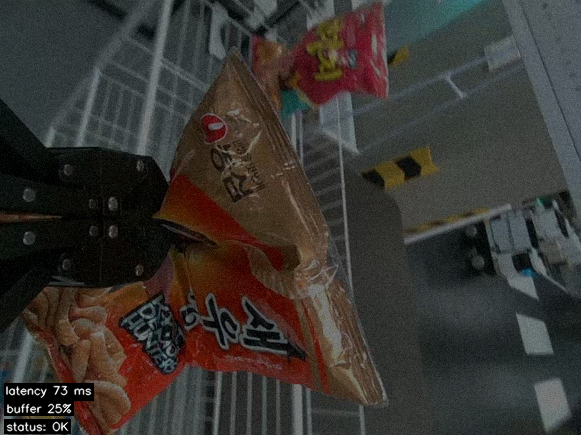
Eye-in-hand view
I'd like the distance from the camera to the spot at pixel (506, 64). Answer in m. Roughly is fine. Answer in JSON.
{"estimate_m": 1.4}
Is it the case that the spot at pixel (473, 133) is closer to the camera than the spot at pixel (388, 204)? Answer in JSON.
{"estimate": false}
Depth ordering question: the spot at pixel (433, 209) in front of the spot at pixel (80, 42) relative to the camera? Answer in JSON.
{"estimate": false}
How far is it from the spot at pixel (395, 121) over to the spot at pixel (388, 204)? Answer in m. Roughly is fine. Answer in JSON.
{"estimate_m": 0.7}
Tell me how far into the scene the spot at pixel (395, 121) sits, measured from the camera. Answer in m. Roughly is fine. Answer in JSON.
{"estimate_m": 1.7}
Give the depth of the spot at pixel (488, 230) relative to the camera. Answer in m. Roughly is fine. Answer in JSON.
{"estimate_m": 3.9}
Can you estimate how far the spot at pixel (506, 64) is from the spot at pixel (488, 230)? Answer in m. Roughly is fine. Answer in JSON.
{"estimate_m": 2.9}
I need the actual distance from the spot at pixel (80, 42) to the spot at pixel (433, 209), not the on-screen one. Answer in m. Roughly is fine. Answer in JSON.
{"estimate_m": 1.8}
